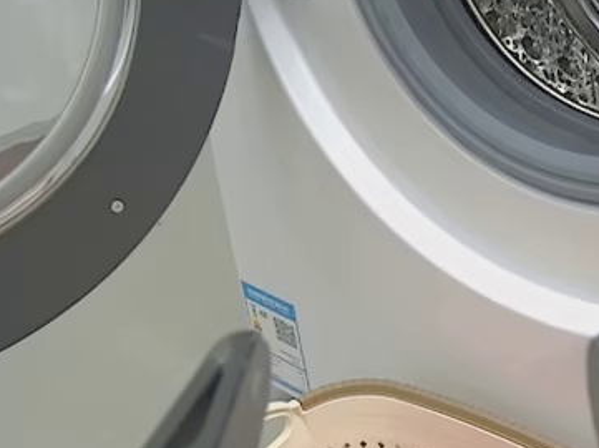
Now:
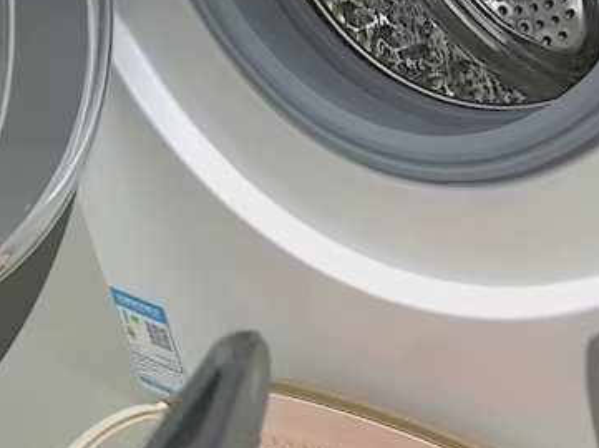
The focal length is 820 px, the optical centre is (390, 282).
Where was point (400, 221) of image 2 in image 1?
[550, 239]
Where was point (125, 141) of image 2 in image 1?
[270, 137]
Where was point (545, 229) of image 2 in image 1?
out of view
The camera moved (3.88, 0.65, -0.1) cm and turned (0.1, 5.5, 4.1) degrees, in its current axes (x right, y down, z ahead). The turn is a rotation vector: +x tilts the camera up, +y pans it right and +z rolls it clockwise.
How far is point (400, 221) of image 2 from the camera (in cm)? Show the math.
In image 1: (550, 239)
Lens distortion: small
With the camera's turn undone = (550, 239) rotated by (-0.1, -5.5, -4.1) degrees = (466, 233)
Disparity in x = 466 - 400 = 66 px
Pixels from centre = 466 - 390 = 76 px
Depth = (focal length × move right - pixels from centre × move ahead) / disparity = (820 × 3.88 - 76 × (-0.1)) / 66 = (3181.6 - (-7.6)) / 66 = 3189.2 / 66 = 48.3 cm
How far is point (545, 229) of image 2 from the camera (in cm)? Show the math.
In image 1: out of view, so can't triangulate
Estimated depth ≈ 42.6 cm
